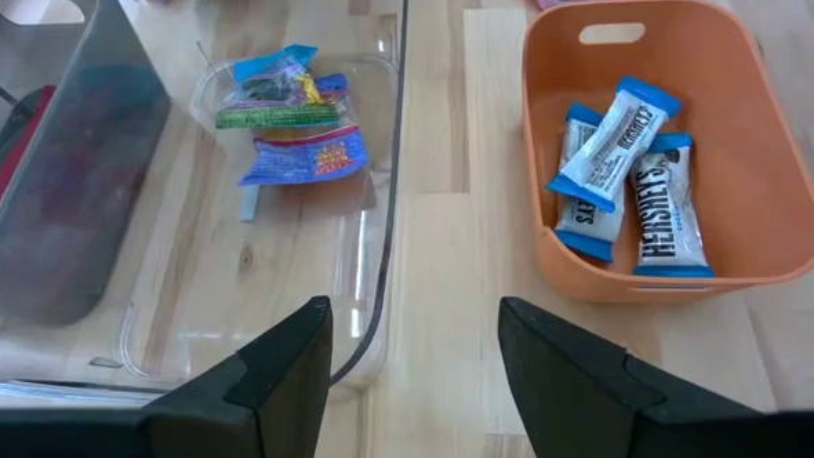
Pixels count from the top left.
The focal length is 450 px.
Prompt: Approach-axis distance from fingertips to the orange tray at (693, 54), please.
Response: Around 0.160 m

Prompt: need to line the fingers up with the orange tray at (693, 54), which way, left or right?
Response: Right

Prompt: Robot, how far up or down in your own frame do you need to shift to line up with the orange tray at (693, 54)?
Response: Up by 0.067 m

